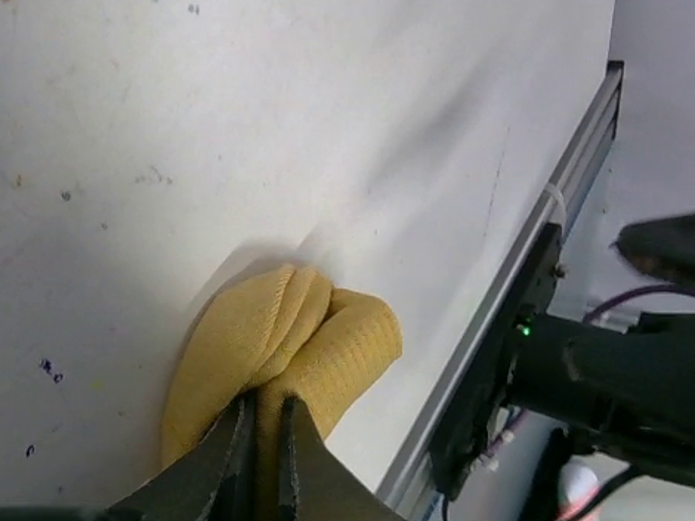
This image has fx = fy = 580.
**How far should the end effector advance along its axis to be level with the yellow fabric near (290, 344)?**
0.4 inches

